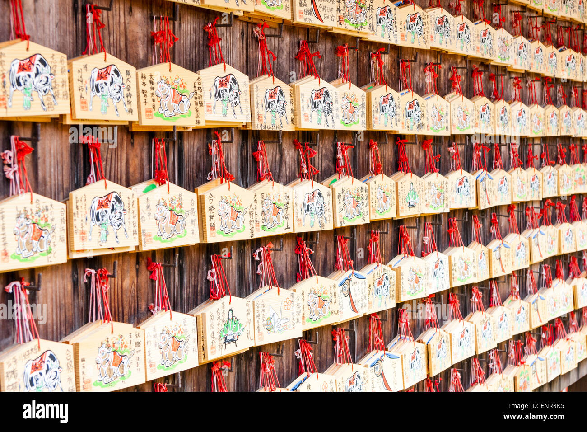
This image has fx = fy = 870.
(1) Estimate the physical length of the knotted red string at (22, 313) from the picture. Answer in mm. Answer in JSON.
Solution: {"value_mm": 82}
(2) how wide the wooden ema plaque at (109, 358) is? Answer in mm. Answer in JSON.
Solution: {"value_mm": 113}
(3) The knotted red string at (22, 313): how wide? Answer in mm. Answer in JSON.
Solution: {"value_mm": 29}
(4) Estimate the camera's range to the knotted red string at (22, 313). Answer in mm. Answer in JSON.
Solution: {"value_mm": 1152}
